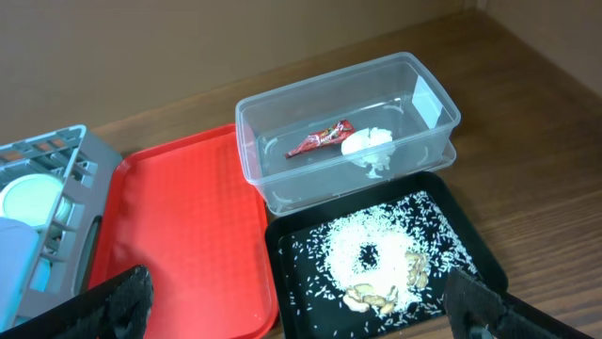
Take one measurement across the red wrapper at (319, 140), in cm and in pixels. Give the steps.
True span ≈ 13.3 cm
Edge pixels: (285, 156), (352, 126)
Apparent span = √((352 − 285)² + (156 − 126)²) = 73 px
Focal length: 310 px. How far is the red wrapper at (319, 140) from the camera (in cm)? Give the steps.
Distance = focal length × true span / apparent span = 310 × 13.3 / 73 = 56.5 cm
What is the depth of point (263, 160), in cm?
56.6
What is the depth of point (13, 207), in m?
0.49
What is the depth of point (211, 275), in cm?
46.1
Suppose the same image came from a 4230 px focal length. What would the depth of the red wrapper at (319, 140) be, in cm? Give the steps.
Distance = focal length × true span / apparent span = 4230 × 13.3 / 73 = 770.7 cm
